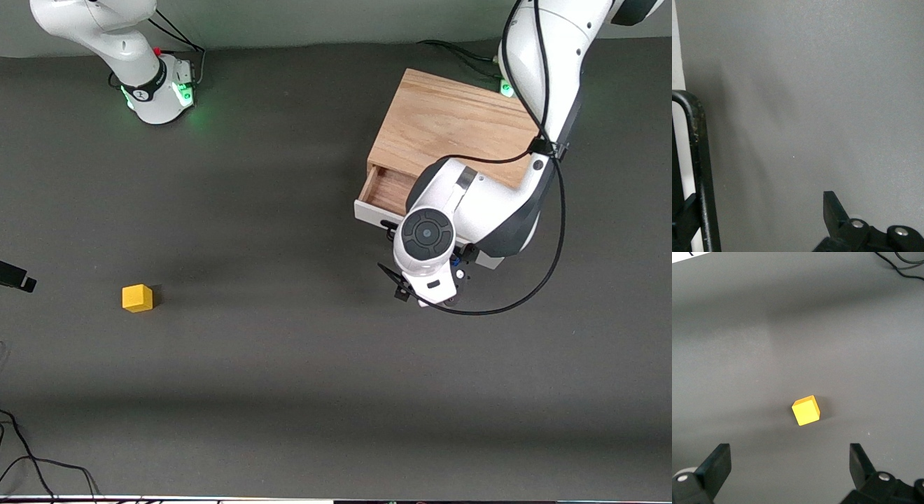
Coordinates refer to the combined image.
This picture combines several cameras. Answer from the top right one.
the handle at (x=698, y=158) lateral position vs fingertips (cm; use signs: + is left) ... +4
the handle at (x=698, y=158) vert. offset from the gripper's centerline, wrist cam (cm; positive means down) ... -5
